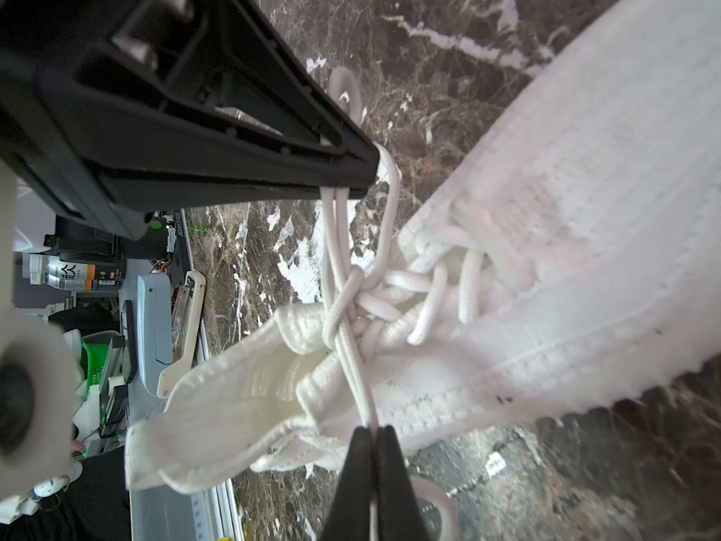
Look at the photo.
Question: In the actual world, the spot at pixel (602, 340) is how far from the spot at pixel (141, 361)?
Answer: ~18.3 inches

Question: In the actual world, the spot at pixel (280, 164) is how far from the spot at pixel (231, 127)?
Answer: ~0.6 inches

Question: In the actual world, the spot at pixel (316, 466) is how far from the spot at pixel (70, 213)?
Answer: ~7.8 inches

